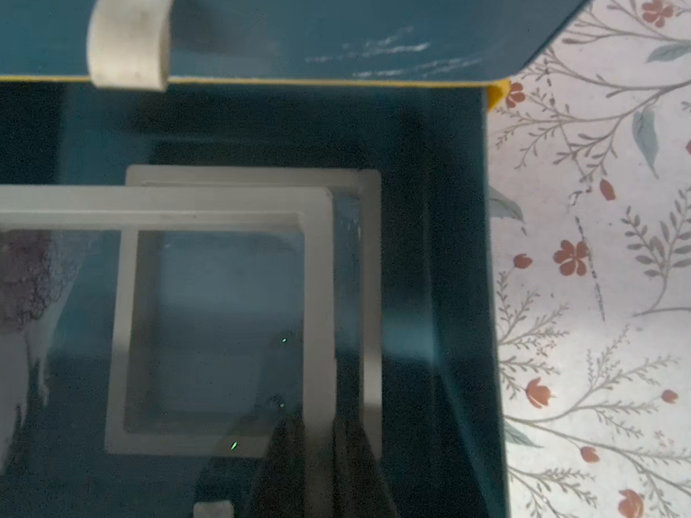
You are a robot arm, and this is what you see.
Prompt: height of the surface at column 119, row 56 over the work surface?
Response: Approx. 119 mm

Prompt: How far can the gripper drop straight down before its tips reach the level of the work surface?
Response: Approx. 82 mm

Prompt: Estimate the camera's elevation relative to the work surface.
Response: Approx. 184 mm

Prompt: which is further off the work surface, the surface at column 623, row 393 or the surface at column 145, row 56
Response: The surface at column 145, row 56

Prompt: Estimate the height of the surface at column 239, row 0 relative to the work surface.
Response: Approx. 109 mm

